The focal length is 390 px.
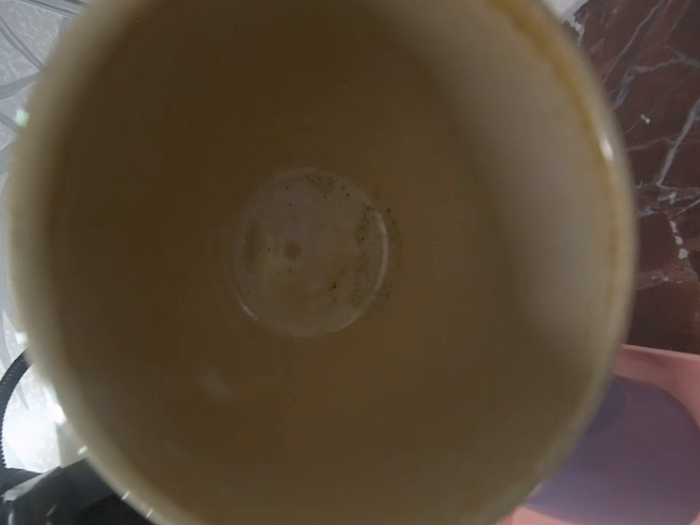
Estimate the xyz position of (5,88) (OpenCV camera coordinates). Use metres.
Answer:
(-0.585, -0.276, 0.651)

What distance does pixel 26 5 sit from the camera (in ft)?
2.18

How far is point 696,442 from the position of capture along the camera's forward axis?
21.3 cm

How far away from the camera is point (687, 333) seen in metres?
0.24

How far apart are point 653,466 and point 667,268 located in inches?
4.86

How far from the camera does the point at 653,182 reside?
0.29 meters

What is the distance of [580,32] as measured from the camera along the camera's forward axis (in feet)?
1.38

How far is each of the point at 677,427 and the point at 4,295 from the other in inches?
34.18

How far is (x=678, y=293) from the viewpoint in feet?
0.83

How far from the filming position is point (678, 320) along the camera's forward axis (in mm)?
249

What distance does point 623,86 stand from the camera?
34.4 cm

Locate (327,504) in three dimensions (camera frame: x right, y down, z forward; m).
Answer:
(-0.004, 0.036, 0.060)

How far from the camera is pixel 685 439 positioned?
21.2 cm

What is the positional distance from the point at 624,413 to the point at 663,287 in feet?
0.33

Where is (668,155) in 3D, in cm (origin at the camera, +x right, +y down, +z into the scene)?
(22.2, -6.9, 28.6)
